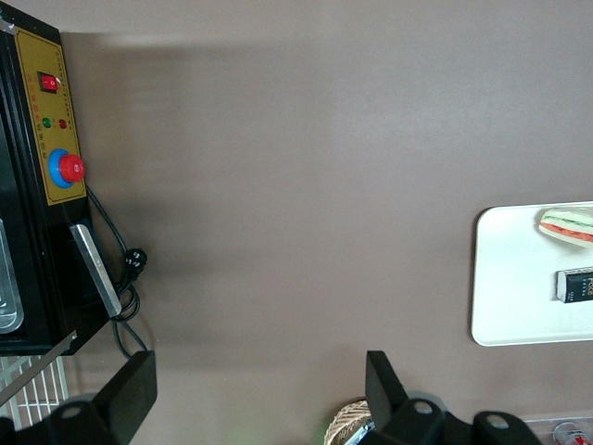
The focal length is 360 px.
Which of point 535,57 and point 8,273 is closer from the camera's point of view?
point 8,273

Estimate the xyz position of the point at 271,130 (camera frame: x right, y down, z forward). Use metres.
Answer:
(-0.043, -0.155, 0.574)

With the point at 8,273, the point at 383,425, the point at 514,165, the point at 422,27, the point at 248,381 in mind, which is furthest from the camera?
the point at 248,381

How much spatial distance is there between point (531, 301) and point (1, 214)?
2.607 ft

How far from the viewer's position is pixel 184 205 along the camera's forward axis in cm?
59.7

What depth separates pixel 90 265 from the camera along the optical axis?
524mm

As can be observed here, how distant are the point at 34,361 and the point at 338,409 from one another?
1.655 ft

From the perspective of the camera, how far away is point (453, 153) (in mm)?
584

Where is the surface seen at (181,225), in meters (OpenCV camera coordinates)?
(-0.199, -0.003, 0.604)

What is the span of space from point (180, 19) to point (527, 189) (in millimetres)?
620

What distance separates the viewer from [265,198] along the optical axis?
598mm

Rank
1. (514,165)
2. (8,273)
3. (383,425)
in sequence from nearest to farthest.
(383,425) < (8,273) < (514,165)

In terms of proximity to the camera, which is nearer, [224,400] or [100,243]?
[100,243]

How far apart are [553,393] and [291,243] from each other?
0.586m

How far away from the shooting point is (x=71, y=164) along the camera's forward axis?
501mm

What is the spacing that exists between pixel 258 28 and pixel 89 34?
256 millimetres

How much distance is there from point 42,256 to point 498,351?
2.498 ft

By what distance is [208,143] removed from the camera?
577mm

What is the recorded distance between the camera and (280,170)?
588 millimetres

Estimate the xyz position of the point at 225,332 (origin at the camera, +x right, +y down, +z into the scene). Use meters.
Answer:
(-0.133, 0.190, 0.649)

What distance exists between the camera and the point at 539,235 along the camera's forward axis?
2.010 feet

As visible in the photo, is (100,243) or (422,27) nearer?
(422,27)

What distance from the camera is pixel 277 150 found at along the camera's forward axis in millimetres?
581
